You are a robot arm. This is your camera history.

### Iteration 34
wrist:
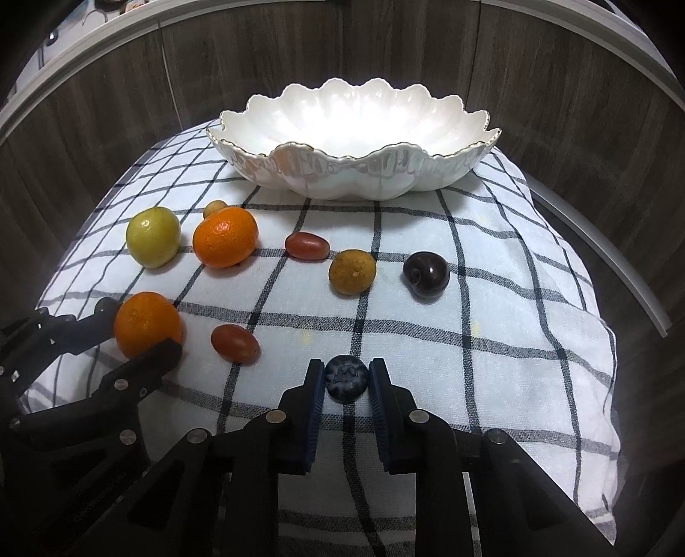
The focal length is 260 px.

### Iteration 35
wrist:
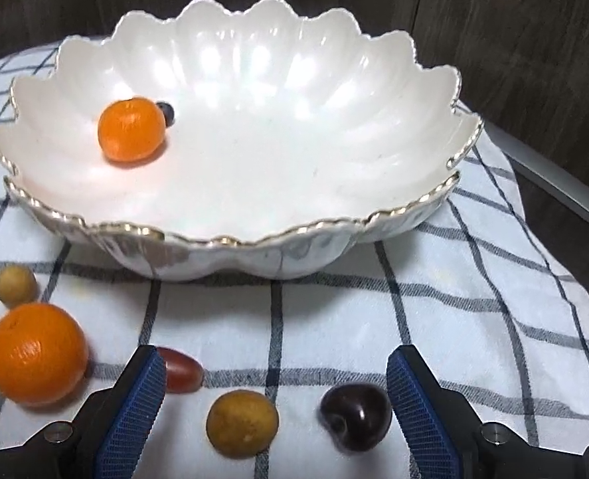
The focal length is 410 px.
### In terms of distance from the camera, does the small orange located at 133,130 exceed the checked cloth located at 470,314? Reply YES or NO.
YES

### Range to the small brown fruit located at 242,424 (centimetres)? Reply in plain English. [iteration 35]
Looking through the camera, the small brown fruit located at 242,424 is about 13.4cm away.

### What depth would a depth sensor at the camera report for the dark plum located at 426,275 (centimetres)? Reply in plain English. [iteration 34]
From the lens, the dark plum located at 426,275 is about 14.4cm away.

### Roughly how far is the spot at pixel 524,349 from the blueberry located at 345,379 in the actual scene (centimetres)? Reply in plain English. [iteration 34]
The blueberry located at 345,379 lies at a distance from the spot at pixel 524,349 of about 10.7cm.

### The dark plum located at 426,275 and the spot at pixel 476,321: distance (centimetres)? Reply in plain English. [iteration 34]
Straight-line distance, the dark plum located at 426,275 to the spot at pixel 476,321: 4.2cm.

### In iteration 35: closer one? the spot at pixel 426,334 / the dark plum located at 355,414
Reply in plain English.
Looking at the spot at pixel 426,334 and the dark plum located at 355,414, the camera sits closer to the dark plum located at 355,414.

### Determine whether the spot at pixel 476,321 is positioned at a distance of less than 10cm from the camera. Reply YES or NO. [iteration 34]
NO

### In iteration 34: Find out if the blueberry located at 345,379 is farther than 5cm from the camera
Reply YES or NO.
YES

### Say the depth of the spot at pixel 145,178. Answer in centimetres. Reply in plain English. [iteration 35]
The distance from the camera to the spot at pixel 145,178 is 23.9cm.

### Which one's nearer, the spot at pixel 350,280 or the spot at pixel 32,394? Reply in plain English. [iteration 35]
From the camera's viewpoint, the closer of the spot at pixel 350,280 and the spot at pixel 32,394 is the spot at pixel 32,394.

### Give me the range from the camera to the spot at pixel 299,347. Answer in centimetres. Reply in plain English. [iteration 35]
The distance between the lens and the spot at pixel 299,347 is 18.1cm.

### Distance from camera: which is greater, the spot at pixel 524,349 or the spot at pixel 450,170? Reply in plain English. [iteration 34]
Comparing the spot at pixel 524,349 with the spot at pixel 450,170, the object at greater depth is the spot at pixel 450,170.

